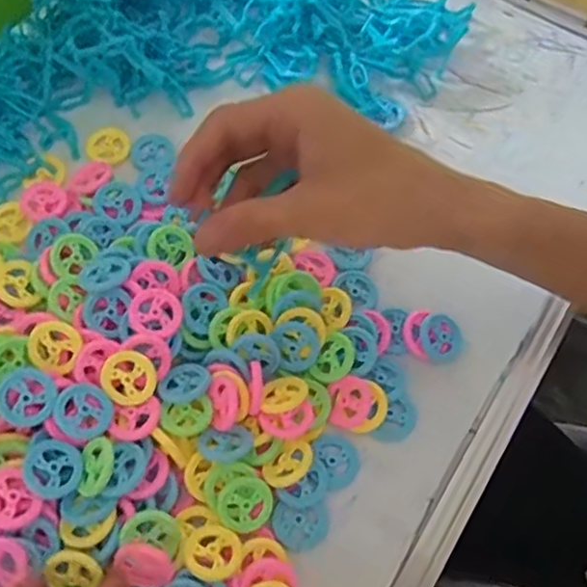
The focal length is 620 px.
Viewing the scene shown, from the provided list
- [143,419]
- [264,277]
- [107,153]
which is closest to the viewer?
[143,419]

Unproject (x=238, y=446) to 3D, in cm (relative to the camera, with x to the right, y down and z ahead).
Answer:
(-2.9, 8.1, 32.7)

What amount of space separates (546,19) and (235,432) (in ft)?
1.319

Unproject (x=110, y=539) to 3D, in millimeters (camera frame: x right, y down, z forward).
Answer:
(-93, 125, 309)

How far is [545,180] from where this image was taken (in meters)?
0.450

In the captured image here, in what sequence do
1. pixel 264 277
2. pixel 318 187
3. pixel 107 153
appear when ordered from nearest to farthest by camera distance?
pixel 318 187 → pixel 264 277 → pixel 107 153

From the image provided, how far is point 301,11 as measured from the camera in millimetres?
456

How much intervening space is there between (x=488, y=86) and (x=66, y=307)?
0.343 meters

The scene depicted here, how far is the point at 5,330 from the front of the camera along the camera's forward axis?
0.339 metres

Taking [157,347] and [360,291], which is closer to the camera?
[157,347]

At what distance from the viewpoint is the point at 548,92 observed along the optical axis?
47.4 cm

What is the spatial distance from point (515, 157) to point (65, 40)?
0.324 m

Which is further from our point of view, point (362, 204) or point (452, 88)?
point (452, 88)

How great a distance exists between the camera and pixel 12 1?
17.21 inches

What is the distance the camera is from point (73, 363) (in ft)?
1.094

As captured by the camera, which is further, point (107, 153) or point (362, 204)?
point (107, 153)

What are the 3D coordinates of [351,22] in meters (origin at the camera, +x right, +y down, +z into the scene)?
(0.042, -0.199, 0.468)

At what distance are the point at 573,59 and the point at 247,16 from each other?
24.9cm

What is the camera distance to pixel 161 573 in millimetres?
307

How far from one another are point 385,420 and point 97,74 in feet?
0.999

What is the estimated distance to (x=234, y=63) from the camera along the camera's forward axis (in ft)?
1.537

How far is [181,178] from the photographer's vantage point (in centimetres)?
27.3

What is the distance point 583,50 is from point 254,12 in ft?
0.827
